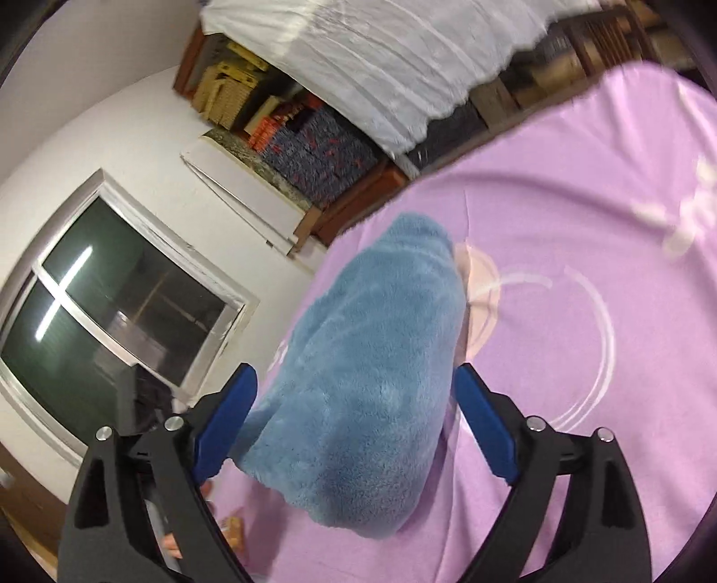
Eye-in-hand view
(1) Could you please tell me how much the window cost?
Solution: Sorry, the photo can't tell me that.
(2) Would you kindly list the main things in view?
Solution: Gripper, blue cloth, purple sheet, window, white cloth, shelves.
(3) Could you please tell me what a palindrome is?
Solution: A palindrome is a word or phrase that reads the same forwards and backwards, such as "level".
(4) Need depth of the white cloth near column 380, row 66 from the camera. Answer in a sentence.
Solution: The range from the camera to the white cloth near column 380, row 66 is 0.705 meters.
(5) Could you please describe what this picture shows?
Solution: A gripper with blue pads is positioned around a folded, fuzzy blue cloth on a pinkish-purple sheet, with a window and cluttered shelves in the tilted background.
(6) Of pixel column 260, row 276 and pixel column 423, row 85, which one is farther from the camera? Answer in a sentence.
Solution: Depth comparison of pixel column 423, row 85 and pixel column 260, row 276: the farther is pixel column 260, row 276.
